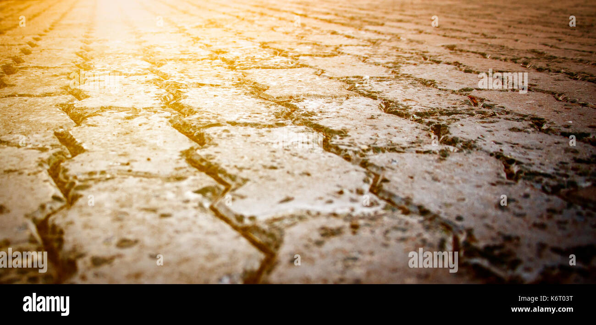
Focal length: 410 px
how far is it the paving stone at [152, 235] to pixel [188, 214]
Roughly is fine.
That's roughly 3cm.
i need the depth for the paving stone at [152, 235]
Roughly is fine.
The camera is 27cm from the paving stone at [152, 235].
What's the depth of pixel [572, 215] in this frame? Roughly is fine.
Roughly 29cm.
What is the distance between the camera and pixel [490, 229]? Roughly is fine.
28cm, roughly.
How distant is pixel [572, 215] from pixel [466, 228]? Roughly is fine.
Roughly 8cm.
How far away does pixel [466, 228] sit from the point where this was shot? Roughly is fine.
I'd say 28cm.
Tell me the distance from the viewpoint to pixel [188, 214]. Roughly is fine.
Its depth is about 29cm.
